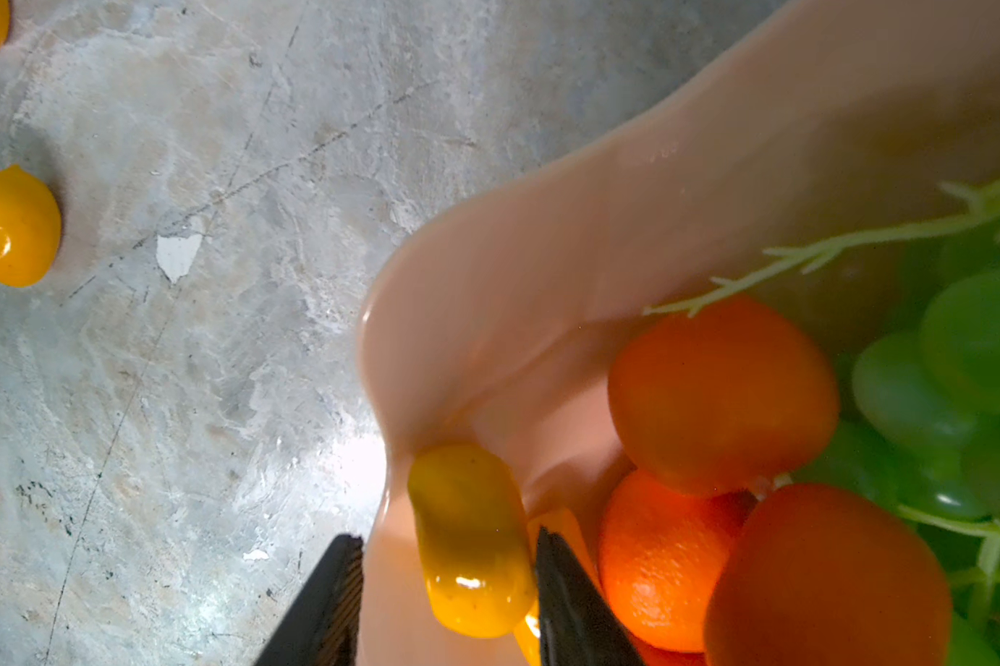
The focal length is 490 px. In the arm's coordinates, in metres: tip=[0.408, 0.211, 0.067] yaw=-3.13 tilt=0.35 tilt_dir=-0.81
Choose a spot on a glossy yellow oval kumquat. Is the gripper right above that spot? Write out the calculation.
Glossy yellow oval kumquat: pixel (470, 552)
Spot straight below the gripper: (439, 560)
Error right in the picture ≈ 0.006 m
Error up in the picture ≈ 0.003 m
Picture right, in the arm's axes = (cos(yaw), sin(yaw)) = (cos(-3.13), sin(-3.13)) = (-1.000, -0.012)
Picture up, in the arm's axes = (-sin(yaw), cos(yaw)) = (0.012, -1.000)
Move = error right × picture right + error up × picture up = 0.006 × (-1.000, -0.012) + 0.003 × (0.012, -1.000) = (-0.006, -0.003) m
New position = tip + move = (0.408, 0.211) + (-0.006, -0.003) = (0.402, 0.208) m
Distance to move = √((-0.006)² + (-0.003)²) = 0.007 m
Lined up (within 0.02 m)? 0.007 < 0.02, so yes
